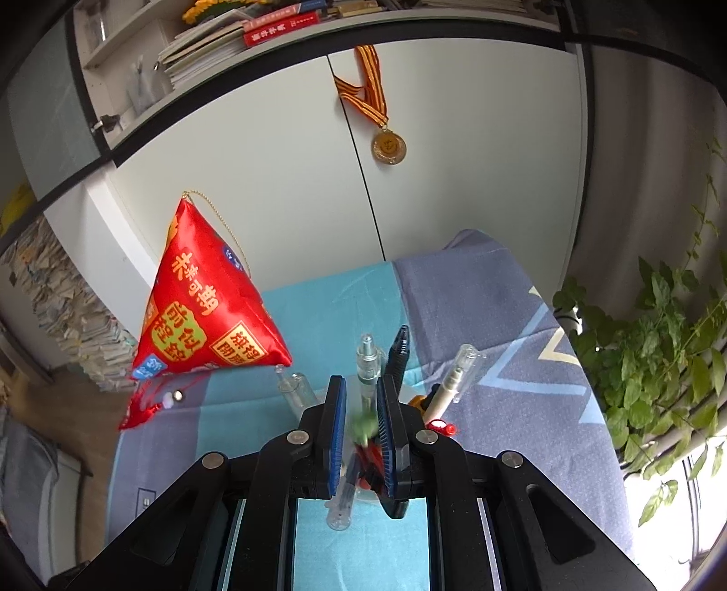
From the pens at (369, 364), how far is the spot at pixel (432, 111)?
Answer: 48.0 cm.
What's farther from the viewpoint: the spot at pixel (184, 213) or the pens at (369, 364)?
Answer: The spot at pixel (184, 213).
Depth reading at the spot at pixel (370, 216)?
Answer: 54.1 cm.
